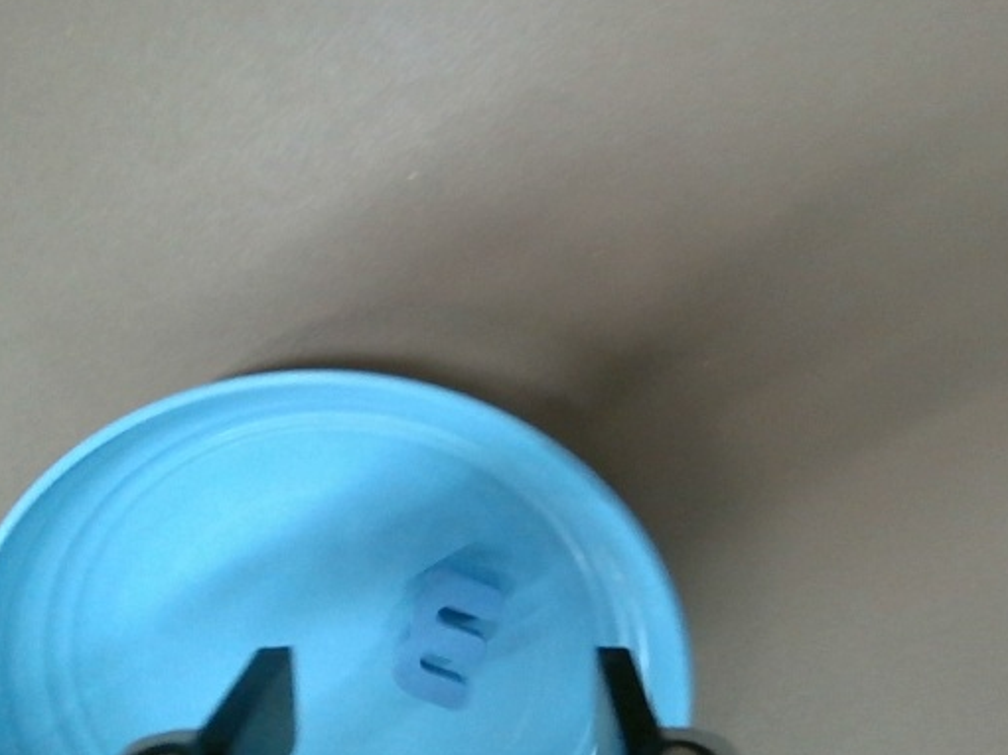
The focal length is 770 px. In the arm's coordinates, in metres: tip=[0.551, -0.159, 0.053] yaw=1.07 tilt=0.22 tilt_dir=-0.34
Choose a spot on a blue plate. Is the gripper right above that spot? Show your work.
Blue plate: at (377, 523)
Where the gripper would land: (447, 559)
Offset right in the picture ≈ -0.019 m
Offset up in the picture ≈ 0.012 m
Picture right, in the arm's axes = (cos(yaw), sin(yaw)) = (cos(1.07), sin(1.07)) = (0.480, 0.877)
Picture up, in the arm's axes = (-sin(yaw), cos(yaw)) = (-0.877, 0.480)
Move = offset right × picture right + offset up × picture up = -0.019 × (0.480, 0.877) + 0.012 × (-0.877, 0.480) = (-0.020, -0.011) m
Target = tip + move = (0.551, -0.159) + (-0.020, -0.011) = (0.531, -0.170) m
Length of the move = √((-0.020)² + (-0.011)²) = 0.023 m
Lined up (within 0.02 m)? 0.023 ≥ 0.02, so no
